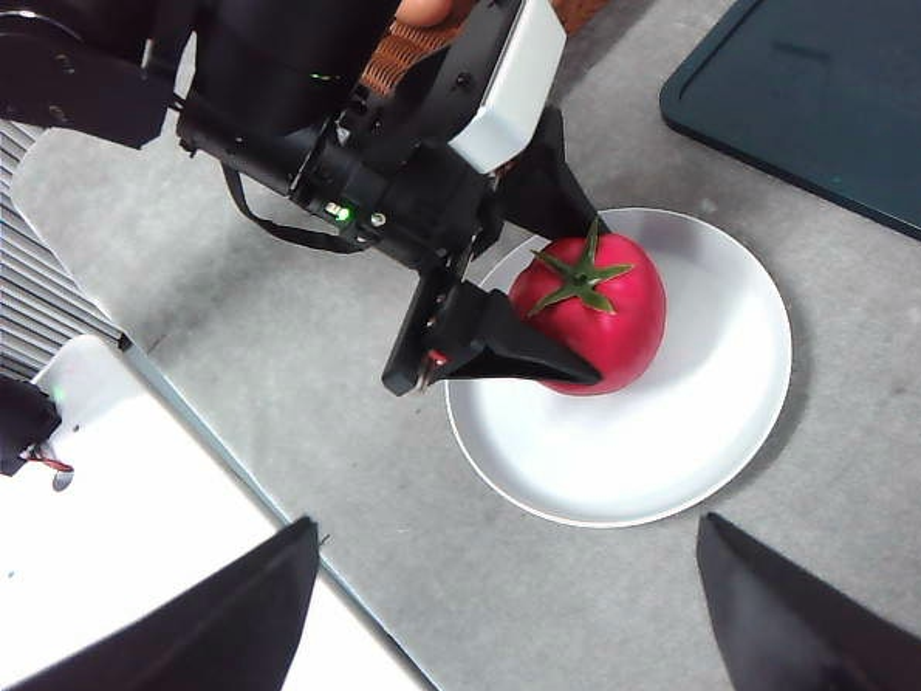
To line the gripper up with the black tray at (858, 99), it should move 197 mm to the right and 71 mm up.
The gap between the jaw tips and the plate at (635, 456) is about 245 mm.
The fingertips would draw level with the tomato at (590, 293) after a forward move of 202 mm.
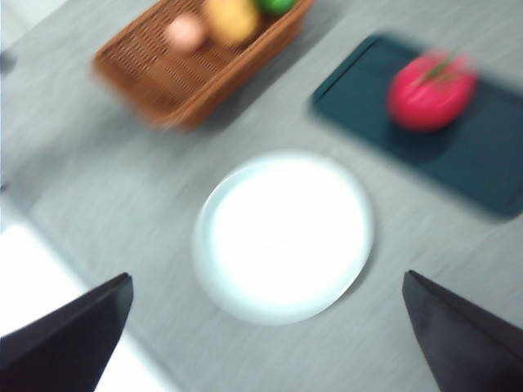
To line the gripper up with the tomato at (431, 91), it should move 164 mm to the right and 34 mm up.
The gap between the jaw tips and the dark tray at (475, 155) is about 360 mm.
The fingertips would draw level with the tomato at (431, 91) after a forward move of 280 mm.
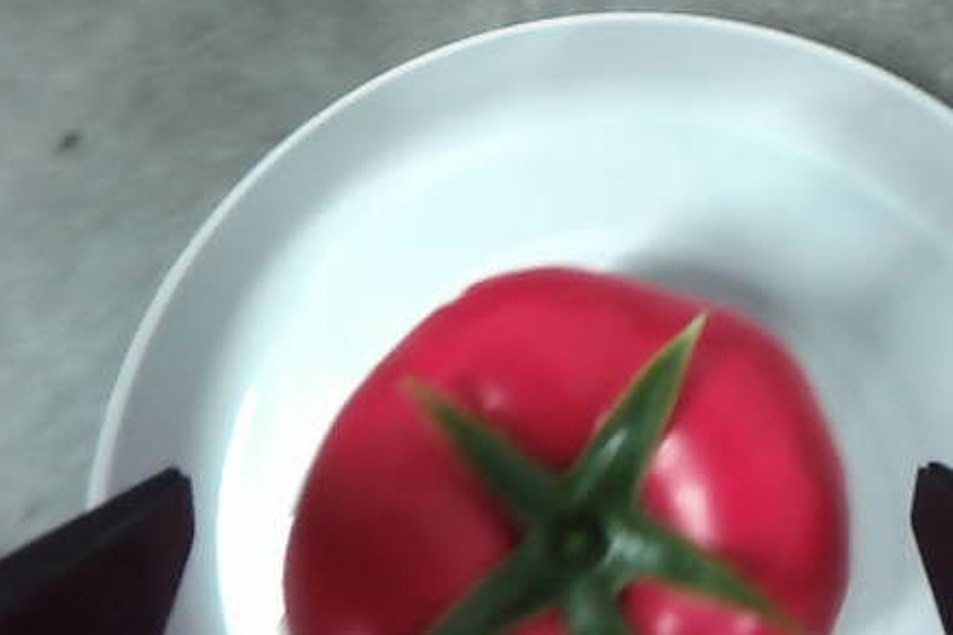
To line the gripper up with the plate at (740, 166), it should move 34 mm to the right and 23 mm up.
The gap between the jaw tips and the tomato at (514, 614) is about 15 mm.
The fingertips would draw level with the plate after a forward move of 71 mm.
